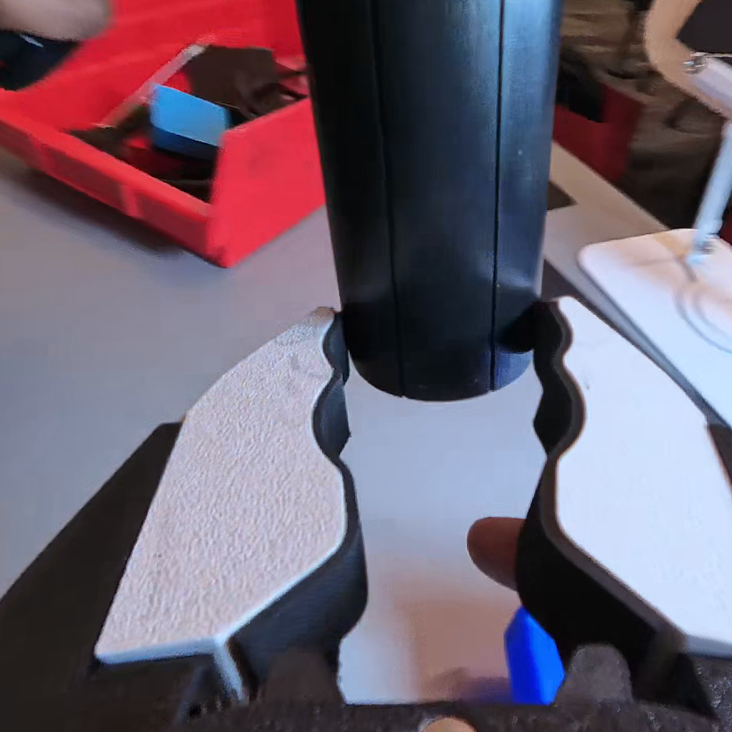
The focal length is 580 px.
1. camera to the spot at pixel (243, 629) distance pls
1) 6.6 cm 2) 9.7 cm 3) 14.1 cm
1)
2. camera to the spot at pixel (398, 196) distance pls
1) 5.4 cm 2) 10.2 cm 3) 19.3 cm
2)
3. camera to the spot at pixel (520, 213) distance pls
1) 5.1 cm 2) 10.5 cm
2)
4. camera to the spot at pixel (16, 128) distance pls
1) 39.9 cm 2) 57.6 cm
1)
